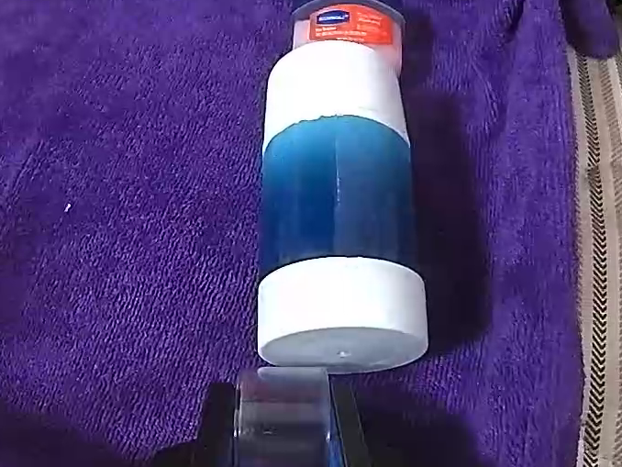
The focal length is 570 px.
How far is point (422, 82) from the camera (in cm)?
16.7
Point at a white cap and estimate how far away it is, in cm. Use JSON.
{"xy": [338, 311], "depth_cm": 10.2}
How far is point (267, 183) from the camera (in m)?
0.13
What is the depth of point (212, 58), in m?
0.18
